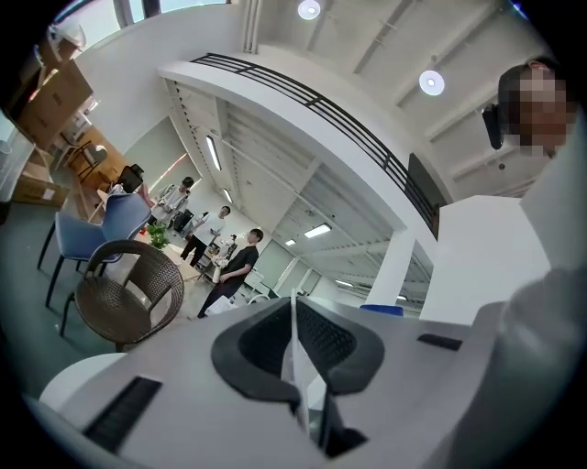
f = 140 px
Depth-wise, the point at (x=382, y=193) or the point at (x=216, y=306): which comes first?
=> the point at (x=216, y=306)
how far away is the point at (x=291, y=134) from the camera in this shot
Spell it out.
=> five feet
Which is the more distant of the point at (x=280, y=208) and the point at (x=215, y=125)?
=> the point at (x=280, y=208)
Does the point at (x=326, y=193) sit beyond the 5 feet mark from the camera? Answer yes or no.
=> yes
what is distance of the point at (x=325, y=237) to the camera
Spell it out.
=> thirteen feet
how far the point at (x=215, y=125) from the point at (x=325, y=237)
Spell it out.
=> thirteen feet
